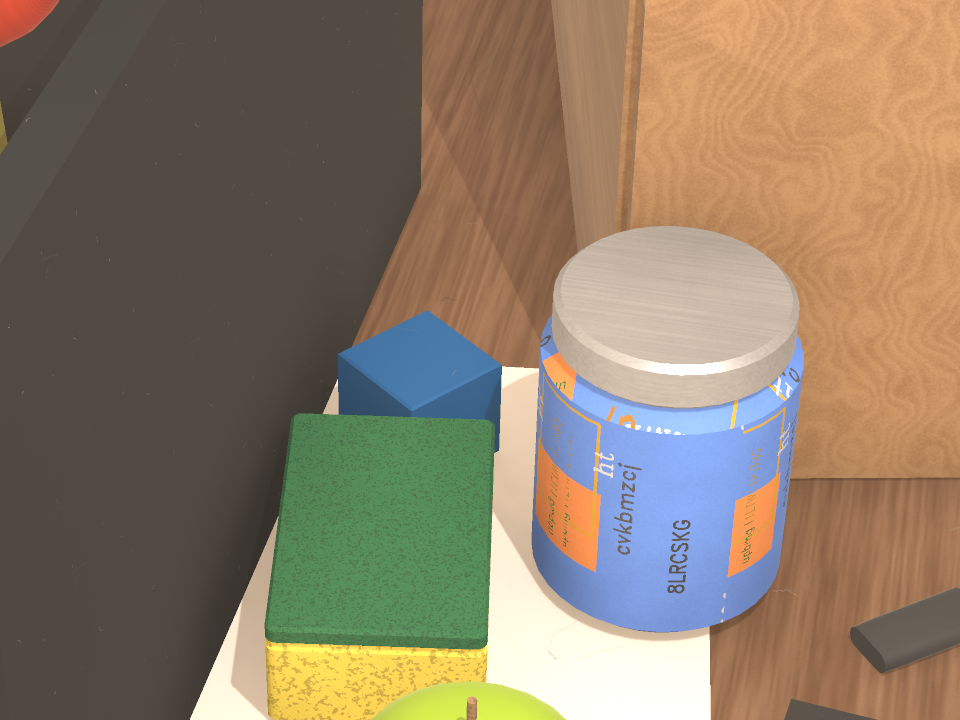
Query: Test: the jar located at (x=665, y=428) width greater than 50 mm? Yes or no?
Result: yes
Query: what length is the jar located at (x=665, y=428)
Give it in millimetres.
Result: 115 mm
